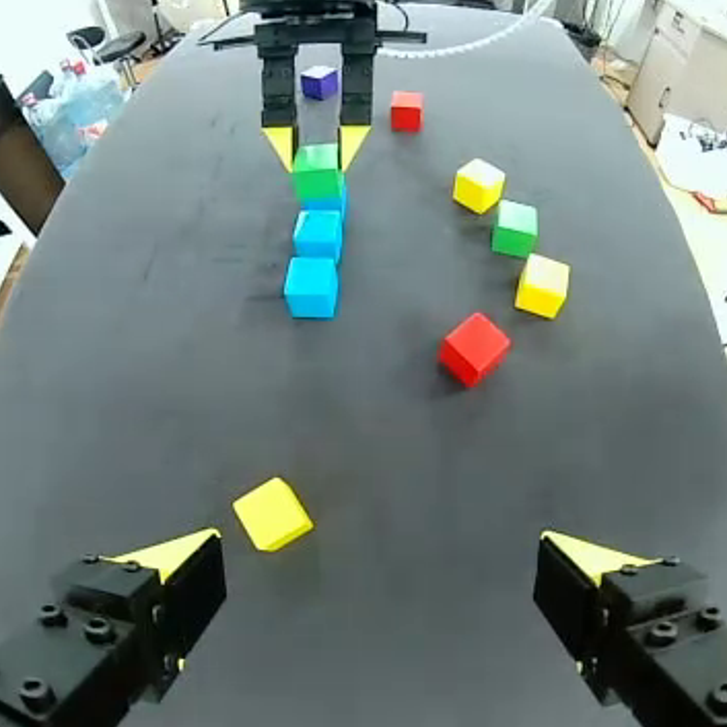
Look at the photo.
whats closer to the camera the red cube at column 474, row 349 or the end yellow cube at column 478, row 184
red cube
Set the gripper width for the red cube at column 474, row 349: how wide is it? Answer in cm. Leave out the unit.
4.0
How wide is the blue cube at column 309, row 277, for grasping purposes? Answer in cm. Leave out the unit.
3.5
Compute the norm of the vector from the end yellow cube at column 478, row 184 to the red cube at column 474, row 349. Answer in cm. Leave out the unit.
14.9
